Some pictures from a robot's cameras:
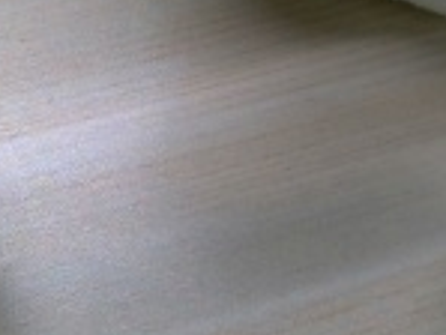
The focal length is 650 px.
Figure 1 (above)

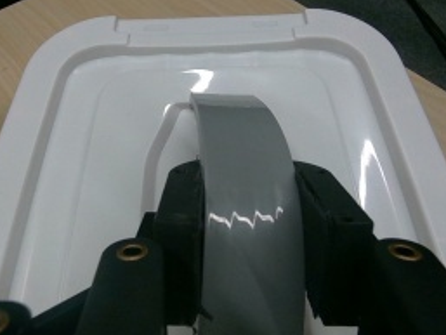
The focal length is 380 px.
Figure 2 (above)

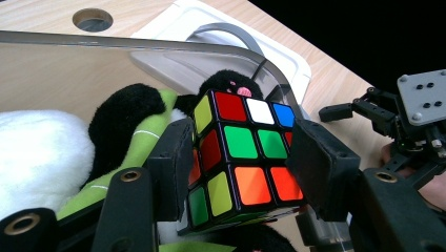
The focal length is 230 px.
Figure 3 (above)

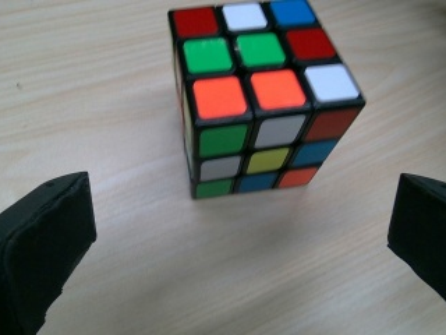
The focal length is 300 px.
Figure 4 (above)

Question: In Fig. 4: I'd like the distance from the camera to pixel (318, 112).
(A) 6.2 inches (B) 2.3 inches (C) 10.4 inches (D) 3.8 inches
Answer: D

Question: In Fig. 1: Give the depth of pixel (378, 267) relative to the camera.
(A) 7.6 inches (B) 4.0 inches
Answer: B

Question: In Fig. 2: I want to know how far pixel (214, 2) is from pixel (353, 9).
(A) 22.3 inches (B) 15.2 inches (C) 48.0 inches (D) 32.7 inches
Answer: C

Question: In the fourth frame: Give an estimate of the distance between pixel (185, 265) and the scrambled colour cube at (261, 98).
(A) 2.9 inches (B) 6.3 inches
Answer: A

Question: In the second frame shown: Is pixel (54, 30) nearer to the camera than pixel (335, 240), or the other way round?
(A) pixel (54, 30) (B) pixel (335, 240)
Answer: B

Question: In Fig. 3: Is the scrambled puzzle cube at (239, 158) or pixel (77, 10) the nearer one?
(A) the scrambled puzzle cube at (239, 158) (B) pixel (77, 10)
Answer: A

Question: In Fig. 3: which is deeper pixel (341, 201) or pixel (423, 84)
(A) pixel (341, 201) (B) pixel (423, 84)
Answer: B

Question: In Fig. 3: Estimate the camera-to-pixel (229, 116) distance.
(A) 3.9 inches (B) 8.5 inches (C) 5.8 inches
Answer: A

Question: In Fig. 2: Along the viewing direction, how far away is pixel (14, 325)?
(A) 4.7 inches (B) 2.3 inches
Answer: B

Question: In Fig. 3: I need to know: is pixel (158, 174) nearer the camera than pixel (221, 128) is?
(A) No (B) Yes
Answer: B

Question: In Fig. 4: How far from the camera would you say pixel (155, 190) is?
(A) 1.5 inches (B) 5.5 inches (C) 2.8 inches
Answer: B

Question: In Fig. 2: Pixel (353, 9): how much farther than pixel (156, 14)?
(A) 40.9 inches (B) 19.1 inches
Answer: A

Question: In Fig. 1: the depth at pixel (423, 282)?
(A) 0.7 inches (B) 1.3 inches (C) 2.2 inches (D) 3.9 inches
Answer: D

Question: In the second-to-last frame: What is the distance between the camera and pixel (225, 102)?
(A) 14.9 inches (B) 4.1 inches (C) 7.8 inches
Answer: B

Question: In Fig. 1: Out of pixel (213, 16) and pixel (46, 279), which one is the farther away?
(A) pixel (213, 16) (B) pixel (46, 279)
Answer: A

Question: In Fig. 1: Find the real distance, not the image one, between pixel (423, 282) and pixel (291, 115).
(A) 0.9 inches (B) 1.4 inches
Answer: B

